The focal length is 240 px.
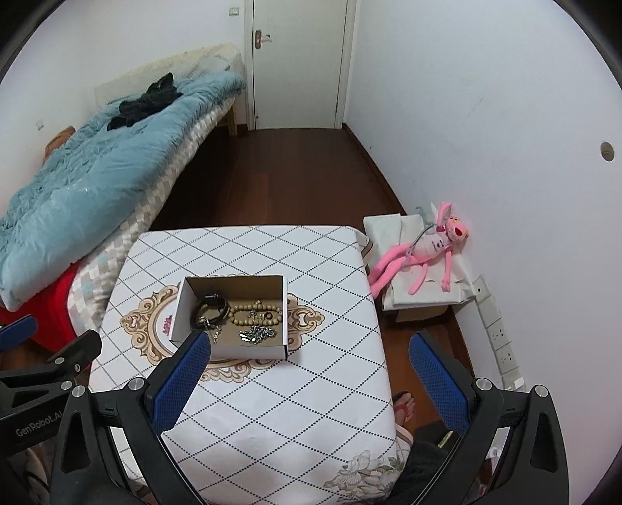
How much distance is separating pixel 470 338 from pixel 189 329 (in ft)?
2.94

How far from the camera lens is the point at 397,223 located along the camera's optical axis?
926 mm

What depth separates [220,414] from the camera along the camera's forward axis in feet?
0.98

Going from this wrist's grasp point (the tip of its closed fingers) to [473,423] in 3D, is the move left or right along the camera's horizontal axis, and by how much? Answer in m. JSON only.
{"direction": "right", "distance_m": 0.047}

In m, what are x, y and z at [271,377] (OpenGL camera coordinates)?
(-0.059, -0.179, -0.345)

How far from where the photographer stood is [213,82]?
1.16 m

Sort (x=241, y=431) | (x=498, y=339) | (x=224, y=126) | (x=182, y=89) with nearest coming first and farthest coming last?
(x=241, y=431), (x=498, y=339), (x=182, y=89), (x=224, y=126)

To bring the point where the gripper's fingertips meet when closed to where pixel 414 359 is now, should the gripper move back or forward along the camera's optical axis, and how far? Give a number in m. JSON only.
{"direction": "back", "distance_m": 0.031}

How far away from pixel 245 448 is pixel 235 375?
12.1 cm

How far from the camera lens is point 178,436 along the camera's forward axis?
0.857 ft

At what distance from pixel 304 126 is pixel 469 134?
1843mm

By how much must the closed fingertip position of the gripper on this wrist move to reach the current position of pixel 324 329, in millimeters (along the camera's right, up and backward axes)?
(26, -77, -275)

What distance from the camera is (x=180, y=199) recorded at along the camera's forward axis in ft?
4.32

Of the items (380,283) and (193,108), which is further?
(193,108)

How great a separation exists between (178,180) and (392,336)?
5.384ft

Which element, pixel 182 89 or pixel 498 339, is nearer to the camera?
pixel 498 339

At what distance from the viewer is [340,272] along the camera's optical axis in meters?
0.48

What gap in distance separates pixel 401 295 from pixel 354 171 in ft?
3.84

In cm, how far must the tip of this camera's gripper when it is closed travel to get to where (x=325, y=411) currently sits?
26.6

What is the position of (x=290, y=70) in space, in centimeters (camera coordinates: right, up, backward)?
(-16.2, 171.0, -160.0)

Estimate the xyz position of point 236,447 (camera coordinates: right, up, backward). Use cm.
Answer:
(-10.8, -27.3, -26.7)

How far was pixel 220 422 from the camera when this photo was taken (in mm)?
290

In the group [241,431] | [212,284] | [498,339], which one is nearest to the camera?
[241,431]

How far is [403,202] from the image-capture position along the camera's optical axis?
1.21 meters

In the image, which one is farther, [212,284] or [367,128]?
[367,128]

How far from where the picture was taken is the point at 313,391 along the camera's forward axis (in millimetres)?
335

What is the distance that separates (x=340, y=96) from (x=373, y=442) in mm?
2445
